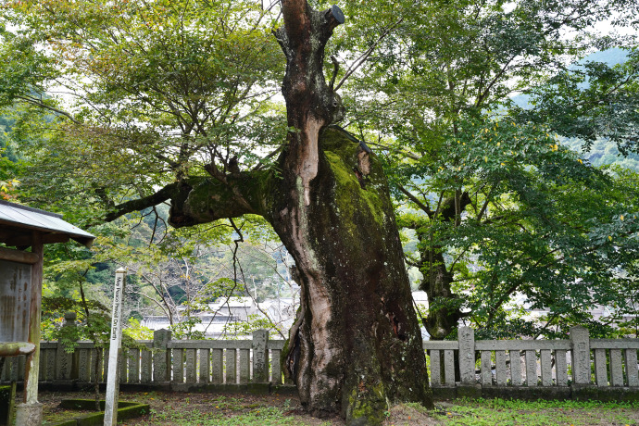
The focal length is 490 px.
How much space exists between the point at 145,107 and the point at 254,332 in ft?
15.2

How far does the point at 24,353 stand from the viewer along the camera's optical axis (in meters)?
5.68

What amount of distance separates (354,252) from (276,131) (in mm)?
2041

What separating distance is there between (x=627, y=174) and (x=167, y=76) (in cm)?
1071

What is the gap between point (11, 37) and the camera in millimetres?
9711

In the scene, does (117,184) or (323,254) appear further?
(117,184)

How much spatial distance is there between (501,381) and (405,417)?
3422 millimetres

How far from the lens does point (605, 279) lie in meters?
8.74

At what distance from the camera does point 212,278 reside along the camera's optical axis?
19.8 m

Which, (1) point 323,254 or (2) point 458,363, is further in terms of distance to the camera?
(2) point 458,363

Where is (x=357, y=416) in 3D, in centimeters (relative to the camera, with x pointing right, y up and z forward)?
(49, -260, 628)

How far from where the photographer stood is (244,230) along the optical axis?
1417cm

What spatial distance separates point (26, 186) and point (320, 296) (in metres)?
5.63

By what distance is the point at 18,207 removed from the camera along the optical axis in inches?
227

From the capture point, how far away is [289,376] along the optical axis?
25.3ft

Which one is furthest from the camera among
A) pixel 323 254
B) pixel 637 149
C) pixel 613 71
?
pixel 613 71

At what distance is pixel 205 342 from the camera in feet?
31.9

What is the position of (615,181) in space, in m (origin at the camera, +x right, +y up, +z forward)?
(6.43, 0.69, 10.68)

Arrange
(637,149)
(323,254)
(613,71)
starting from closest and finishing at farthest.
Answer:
(323,254)
(637,149)
(613,71)

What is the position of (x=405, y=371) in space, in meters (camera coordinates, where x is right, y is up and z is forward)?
(1.20, -2.23, 6.91)

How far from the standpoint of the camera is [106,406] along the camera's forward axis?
605 centimetres

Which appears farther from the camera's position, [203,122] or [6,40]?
[6,40]

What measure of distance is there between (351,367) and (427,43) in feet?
22.7
